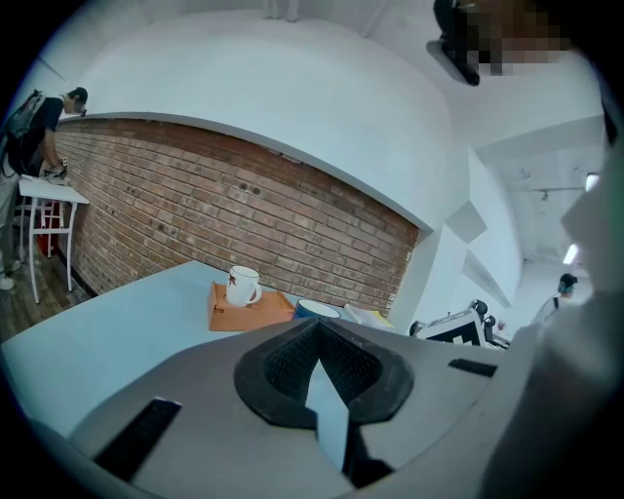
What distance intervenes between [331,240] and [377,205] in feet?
1.18

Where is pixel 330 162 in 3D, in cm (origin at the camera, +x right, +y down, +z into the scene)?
(7.9, -38.7, 59.8)

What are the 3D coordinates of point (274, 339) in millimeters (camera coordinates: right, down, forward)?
(-21, 51, 74)

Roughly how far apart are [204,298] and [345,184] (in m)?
0.82

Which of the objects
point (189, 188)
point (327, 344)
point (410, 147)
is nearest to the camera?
point (327, 344)

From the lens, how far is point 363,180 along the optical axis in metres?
0.64

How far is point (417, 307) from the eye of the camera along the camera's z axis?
28.36 inches

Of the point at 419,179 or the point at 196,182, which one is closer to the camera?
the point at 196,182

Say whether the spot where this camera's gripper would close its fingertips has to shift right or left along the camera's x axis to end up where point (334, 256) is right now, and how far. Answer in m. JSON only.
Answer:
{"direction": "right", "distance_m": 0.113}

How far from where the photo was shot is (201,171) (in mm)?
602

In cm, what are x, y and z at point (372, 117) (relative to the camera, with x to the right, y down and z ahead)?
(33.3, -72.5, 61.4)

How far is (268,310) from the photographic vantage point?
37.3 cm

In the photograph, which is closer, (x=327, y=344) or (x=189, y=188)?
(x=327, y=344)

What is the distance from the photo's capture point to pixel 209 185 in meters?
0.62

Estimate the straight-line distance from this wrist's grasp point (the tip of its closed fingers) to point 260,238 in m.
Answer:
0.65

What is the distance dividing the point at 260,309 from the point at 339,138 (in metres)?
0.77

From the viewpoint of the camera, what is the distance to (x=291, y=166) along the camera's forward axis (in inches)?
27.29

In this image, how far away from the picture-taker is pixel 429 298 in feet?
2.41

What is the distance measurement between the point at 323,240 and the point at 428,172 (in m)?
0.80

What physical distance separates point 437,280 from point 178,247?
4.866ft

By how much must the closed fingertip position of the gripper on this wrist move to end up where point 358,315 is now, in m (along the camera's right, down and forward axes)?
(0.238, 0.304, 0.620)

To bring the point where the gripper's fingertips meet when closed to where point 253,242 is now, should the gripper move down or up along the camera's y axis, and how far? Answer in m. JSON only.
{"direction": "up", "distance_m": 0.086}

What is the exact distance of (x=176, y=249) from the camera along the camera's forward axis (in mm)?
609

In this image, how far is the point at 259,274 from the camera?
2.324ft

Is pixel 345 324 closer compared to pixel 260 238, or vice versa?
pixel 345 324

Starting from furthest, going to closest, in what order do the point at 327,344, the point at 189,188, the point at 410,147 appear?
the point at 410,147
the point at 189,188
the point at 327,344

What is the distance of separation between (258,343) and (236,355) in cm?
1.4
